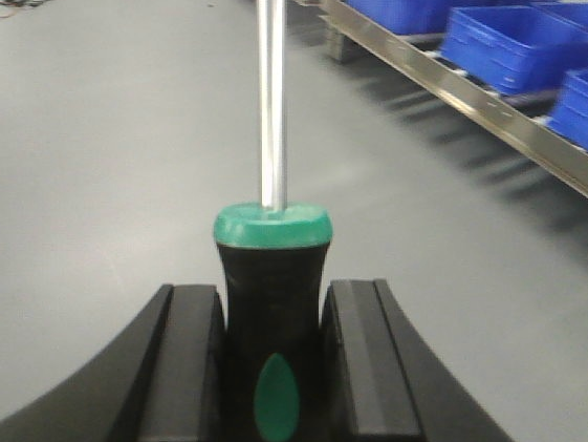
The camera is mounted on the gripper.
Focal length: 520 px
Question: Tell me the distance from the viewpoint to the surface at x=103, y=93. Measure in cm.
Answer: 209.8 centimetres

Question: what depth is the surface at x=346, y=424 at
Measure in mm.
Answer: 85 millimetres

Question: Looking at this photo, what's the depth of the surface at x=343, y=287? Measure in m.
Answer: 0.114 metres

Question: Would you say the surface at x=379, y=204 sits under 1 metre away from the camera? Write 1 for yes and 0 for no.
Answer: 0

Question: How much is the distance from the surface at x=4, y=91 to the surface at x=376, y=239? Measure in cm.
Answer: 162.1 centimetres

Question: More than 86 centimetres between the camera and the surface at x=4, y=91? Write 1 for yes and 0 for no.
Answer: 1

